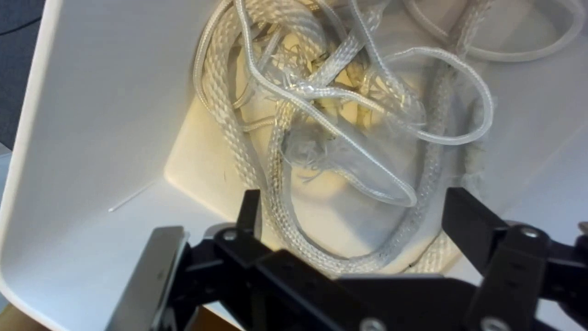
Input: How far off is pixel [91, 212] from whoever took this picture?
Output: Approx. 252 mm
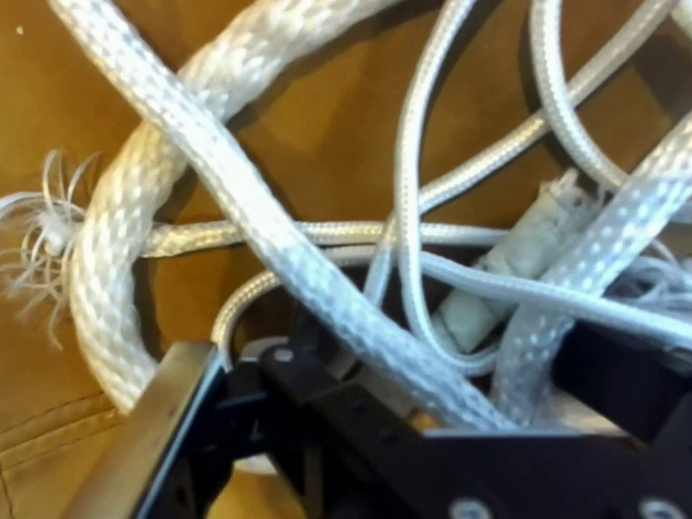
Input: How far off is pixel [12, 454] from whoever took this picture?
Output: Approx. 163 mm
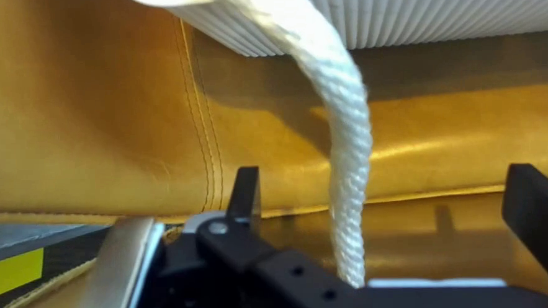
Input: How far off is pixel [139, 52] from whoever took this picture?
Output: Approx. 264 mm
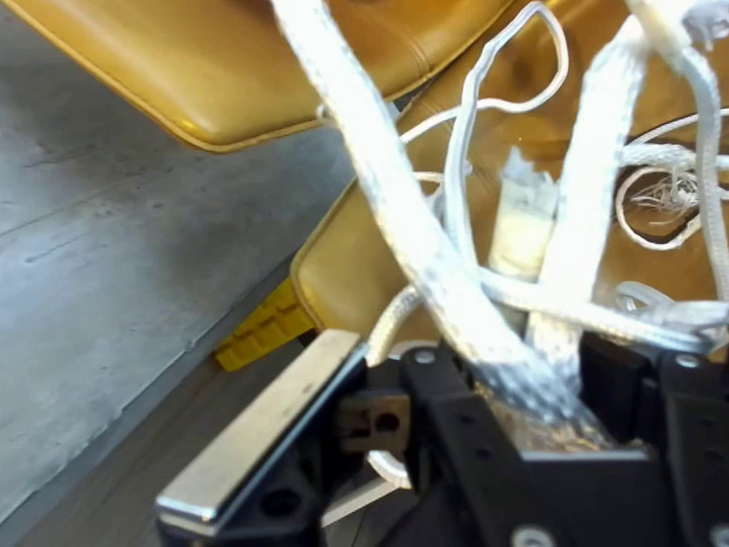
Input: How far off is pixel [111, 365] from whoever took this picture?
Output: Approx. 447 mm
